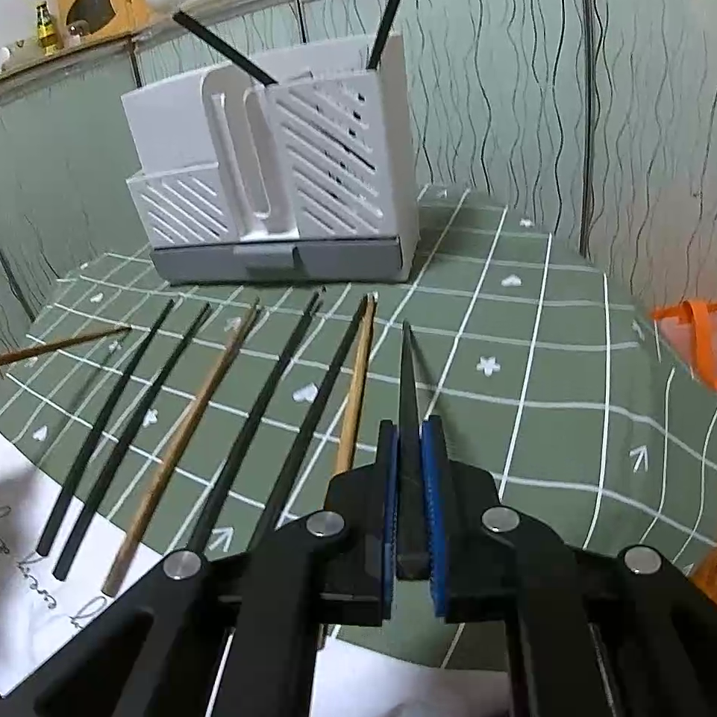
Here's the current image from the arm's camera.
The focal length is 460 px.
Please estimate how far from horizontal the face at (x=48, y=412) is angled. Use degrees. About 0°
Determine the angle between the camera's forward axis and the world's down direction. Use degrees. About 49°
